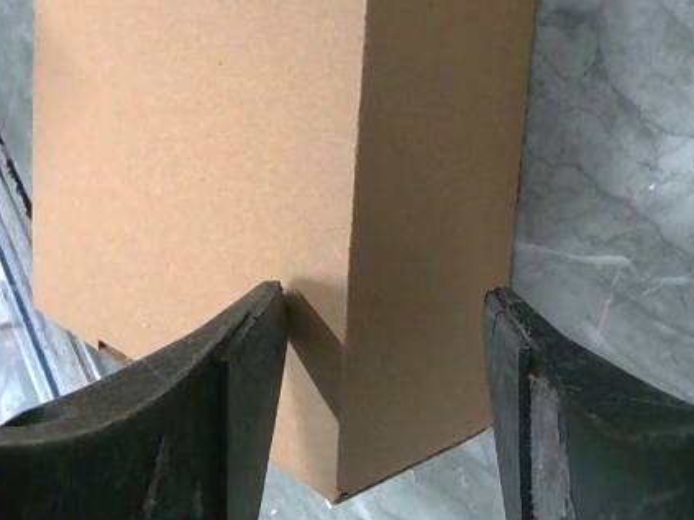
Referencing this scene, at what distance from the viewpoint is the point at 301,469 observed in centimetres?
15.2

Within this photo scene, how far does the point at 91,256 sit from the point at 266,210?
0.328 ft

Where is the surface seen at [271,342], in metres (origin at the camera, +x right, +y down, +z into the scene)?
(-0.015, 0.017, 0.138)

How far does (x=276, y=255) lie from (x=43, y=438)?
8.9 centimetres

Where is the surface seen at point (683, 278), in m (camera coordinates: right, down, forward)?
(0.078, 0.004, 0.142)

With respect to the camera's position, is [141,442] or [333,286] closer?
[141,442]

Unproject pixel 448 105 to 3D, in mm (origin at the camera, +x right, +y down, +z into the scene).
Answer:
(23, -35, 142)

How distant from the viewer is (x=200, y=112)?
0.554 feet

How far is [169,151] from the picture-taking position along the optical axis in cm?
18.2

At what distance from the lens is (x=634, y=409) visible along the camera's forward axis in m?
0.074

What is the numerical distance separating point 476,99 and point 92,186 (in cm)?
13.5

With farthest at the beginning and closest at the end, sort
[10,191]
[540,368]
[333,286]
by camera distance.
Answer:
[10,191], [333,286], [540,368]

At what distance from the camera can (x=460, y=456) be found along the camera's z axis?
19.8 cm

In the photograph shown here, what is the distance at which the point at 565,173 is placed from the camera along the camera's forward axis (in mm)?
162

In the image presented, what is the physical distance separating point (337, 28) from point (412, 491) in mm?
152

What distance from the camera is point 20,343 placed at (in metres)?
0.501

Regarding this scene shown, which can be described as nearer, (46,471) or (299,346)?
(46,471)

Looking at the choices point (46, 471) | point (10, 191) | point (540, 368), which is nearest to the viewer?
point (46, 471)

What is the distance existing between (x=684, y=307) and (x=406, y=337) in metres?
0.065

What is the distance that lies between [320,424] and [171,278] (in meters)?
0.068

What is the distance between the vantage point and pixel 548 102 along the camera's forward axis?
6.40 inches

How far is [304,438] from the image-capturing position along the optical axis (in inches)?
5.91

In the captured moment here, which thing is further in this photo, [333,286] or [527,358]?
[333,286]
